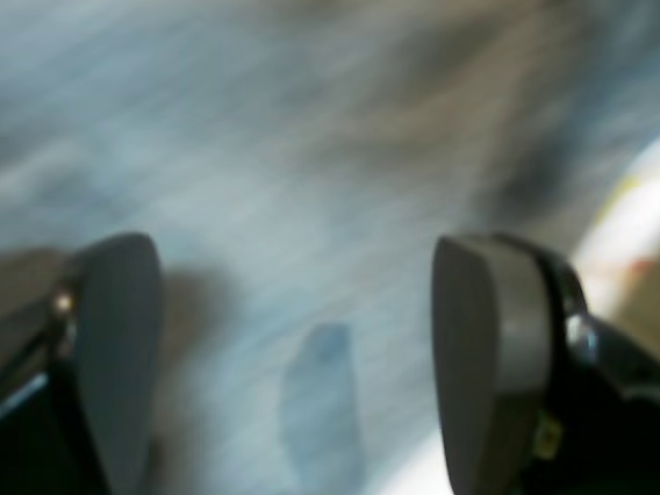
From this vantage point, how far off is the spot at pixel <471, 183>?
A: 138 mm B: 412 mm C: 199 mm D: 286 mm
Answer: C: 199 mm
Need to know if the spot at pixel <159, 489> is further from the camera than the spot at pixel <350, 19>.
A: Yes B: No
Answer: B: No
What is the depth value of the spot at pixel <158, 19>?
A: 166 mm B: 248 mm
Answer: A: 166 mm
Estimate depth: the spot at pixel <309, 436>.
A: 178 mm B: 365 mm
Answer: A: 178 mm
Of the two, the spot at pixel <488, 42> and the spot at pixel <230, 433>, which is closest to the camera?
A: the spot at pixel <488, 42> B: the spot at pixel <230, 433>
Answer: B: the spot at pixel <230, 433>
